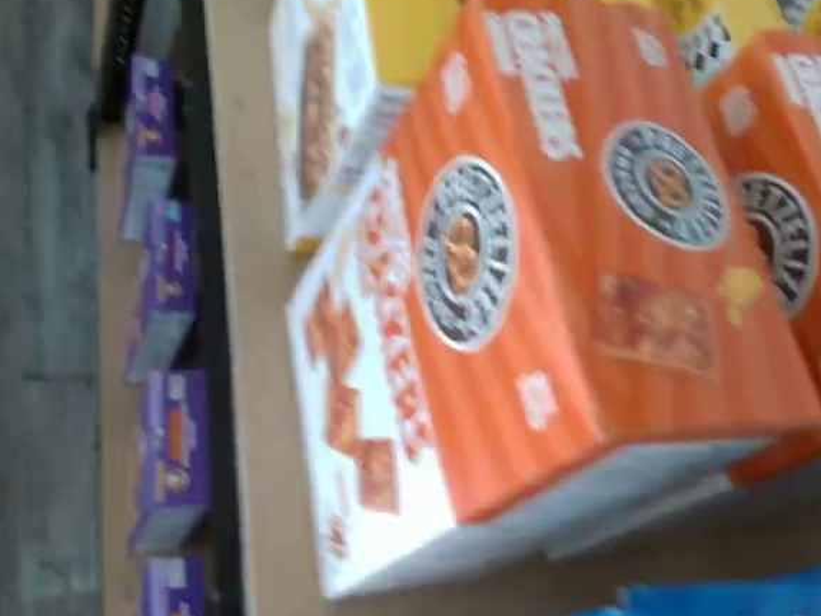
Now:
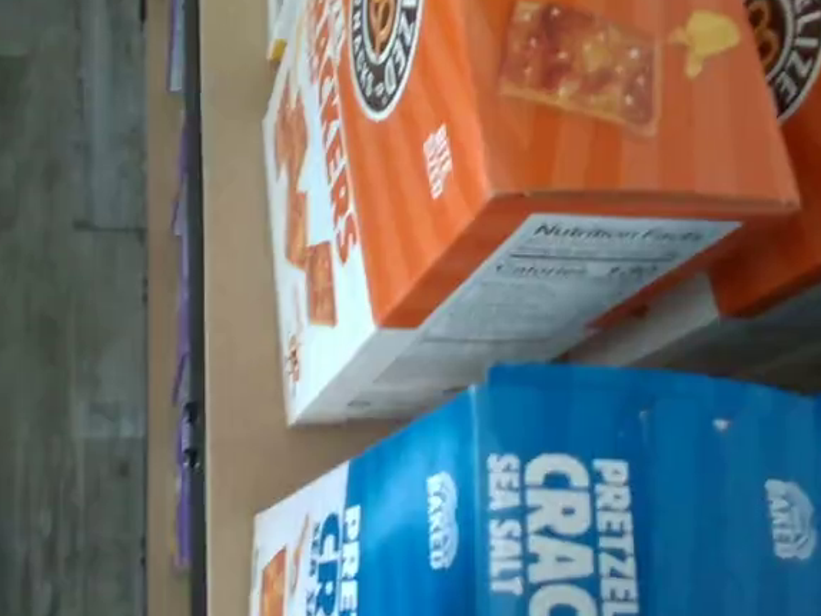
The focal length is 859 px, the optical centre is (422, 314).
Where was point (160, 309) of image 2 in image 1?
[115, 457]
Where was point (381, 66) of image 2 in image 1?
[461, 306]
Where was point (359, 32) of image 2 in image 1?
[431, 271]
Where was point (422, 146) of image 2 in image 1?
[515, 382]
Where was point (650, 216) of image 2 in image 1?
[716, 441]
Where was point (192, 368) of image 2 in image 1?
[219, 543]
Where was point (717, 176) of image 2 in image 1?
[767, 408]
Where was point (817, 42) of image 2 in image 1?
[803, 265]
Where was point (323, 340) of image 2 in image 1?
[381, 526]
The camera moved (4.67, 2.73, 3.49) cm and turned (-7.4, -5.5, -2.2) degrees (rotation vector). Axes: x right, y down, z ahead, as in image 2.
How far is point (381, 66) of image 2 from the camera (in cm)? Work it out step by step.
Same point in image 1: (461, 306)
Lens distortion: small
With the camera's turn undone = (461, 306) rotated by (7.4, 5.5, 2.2) degrees = (548, 197)
Parallax in x = 548 - 381 = 167 px
Pixels from centre = 548 - 422 = 126 px
Depth = (focal length * move right - pixels from centre * move ahead) / parallax = (859 * 4.67 - 126 * 3.49) / 167 = (4011.53 - 439.74) / 167 = 3571.79 / 167 = 21.4 cm
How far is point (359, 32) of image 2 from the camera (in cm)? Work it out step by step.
Same point in image 1: (431, 271)
Lens distortion: small
With the camera's turn undone = (431, 271) rotated by (7.4, 5.5, 2.2) degrees = (519, 160)
Parallax in x = 519 - 359 = 160 px
Pixels from centre = 519 - 422 = 97 px
Depth = (focal length * move right - pixels from centre * move ahead) / parallax = (859 * 4.67 - 97 * 3.49) / 160 = (4011.53 - 338.53) / 160 = 3673 / 160 = 23.0 cm
